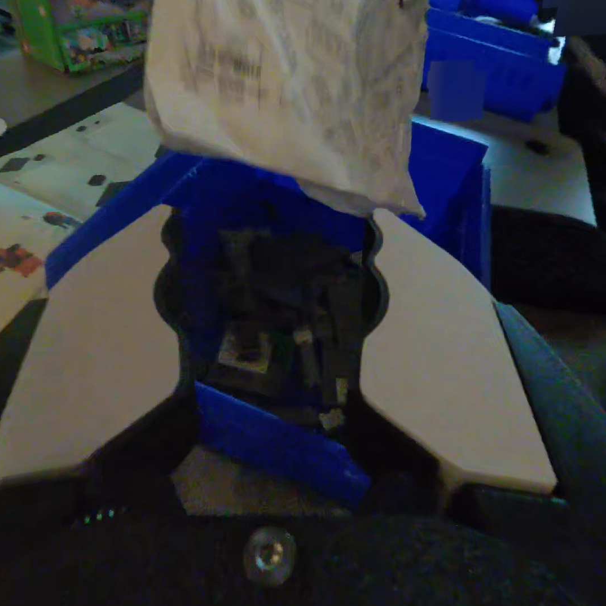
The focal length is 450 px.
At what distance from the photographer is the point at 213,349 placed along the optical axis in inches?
12.57

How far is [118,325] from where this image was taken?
8.3cm

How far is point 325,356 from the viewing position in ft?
1.058

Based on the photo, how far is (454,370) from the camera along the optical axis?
8.1 cm

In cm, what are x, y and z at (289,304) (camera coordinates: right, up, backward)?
(-1.1, 0.2, -33.1)

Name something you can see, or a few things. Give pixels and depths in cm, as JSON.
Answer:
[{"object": "blue bin", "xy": [447, 182], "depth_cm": 40.8}]

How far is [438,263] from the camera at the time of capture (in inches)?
4.10

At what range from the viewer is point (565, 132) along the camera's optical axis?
1.051 m

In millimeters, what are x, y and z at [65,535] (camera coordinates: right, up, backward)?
(-27, -25, -53)

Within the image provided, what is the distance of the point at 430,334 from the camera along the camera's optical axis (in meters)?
0.087

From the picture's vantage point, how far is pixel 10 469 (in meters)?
0.062
